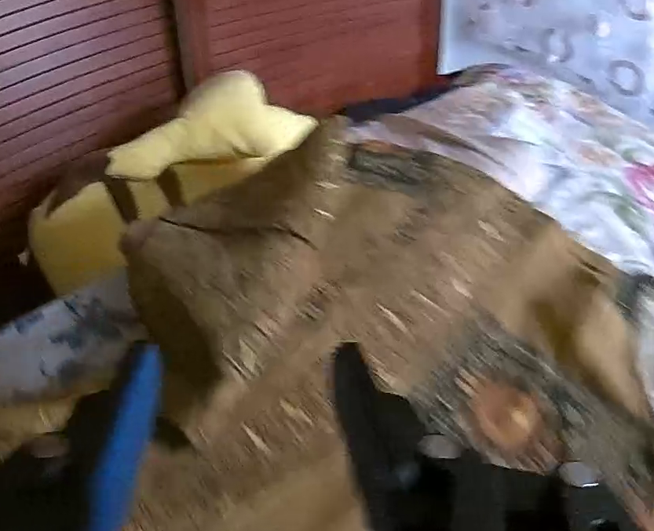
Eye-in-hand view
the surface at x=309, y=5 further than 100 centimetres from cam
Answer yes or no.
no
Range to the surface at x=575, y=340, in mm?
I'd estimate 217 millimetres.
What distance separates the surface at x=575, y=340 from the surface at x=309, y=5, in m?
I get 0.741 metres.
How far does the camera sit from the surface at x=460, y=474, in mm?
It's about 73 millimetres away.
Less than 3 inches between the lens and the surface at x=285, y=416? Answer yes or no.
no
